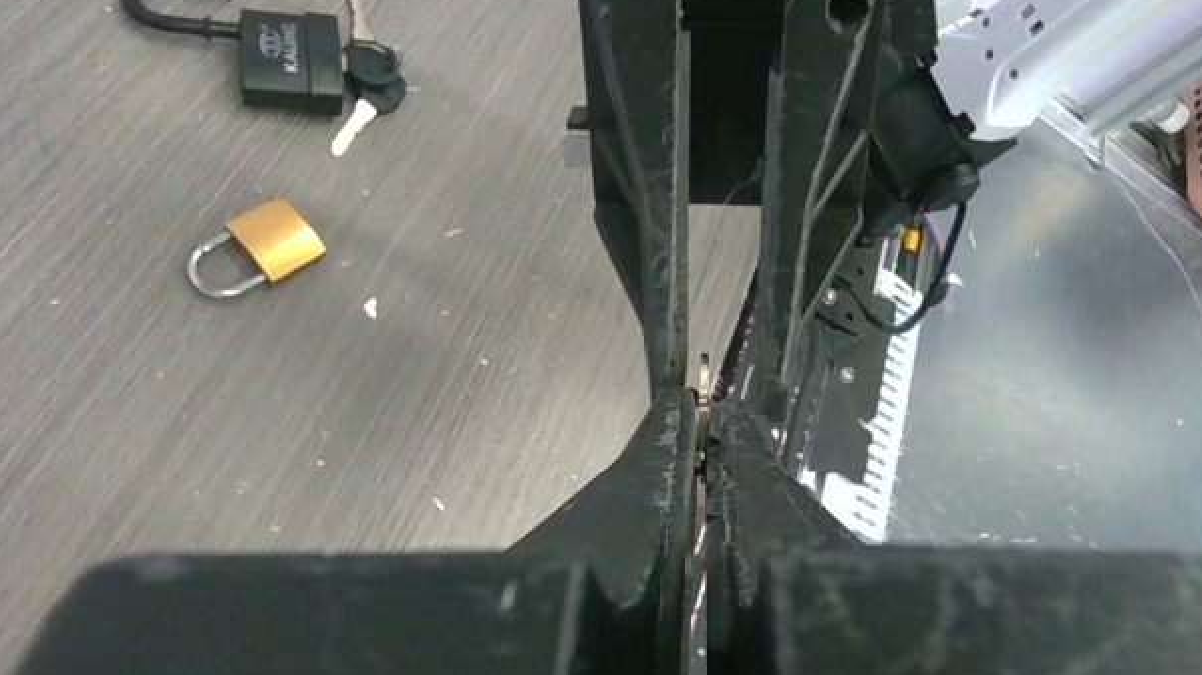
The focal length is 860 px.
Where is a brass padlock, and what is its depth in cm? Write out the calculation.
Pixel: (271, 229)
Endpoints: (235, 218), (265, 278)
Apparent size = sqrt((265 - 235)^2 + (278 - 218)^2) = 67 px
True size ≈ 3.2 cm
Depth = focal length * true size / apparent size = 860 * 3.2 / 67 = 41.1 cm
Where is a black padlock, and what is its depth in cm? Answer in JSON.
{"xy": [289, 44], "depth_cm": 44.7}
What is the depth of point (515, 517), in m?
0.430
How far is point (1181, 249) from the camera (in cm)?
84.6
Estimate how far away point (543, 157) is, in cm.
52.7
